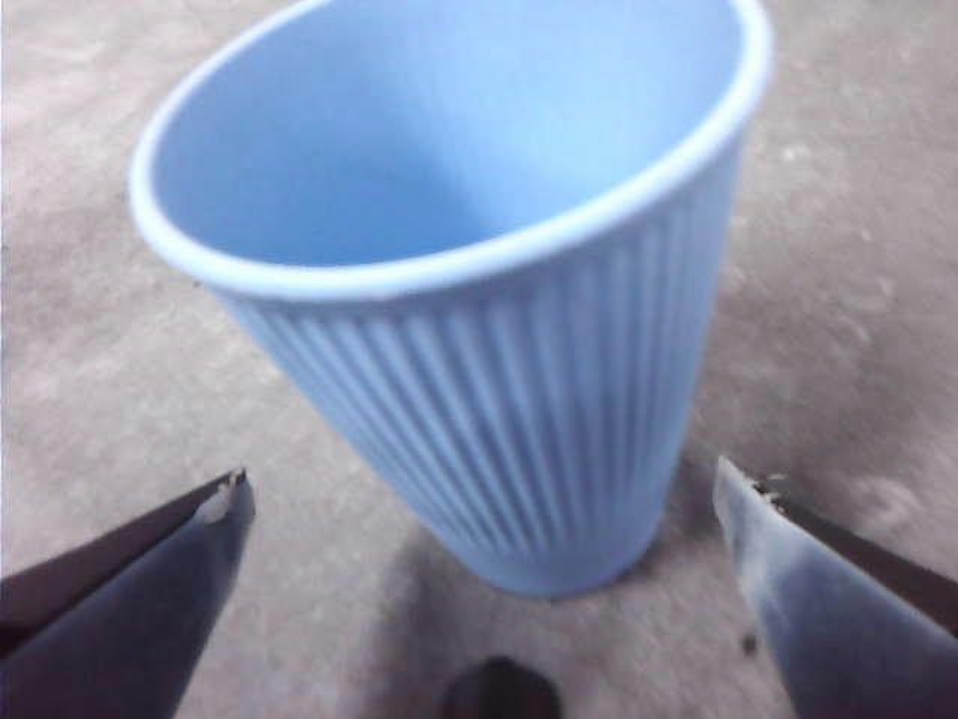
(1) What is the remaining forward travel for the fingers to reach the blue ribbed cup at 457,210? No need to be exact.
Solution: 3 cm
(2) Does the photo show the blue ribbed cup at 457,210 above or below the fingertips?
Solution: above
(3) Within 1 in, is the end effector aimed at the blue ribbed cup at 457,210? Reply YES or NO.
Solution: NO
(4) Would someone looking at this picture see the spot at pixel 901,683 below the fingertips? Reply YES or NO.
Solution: YES
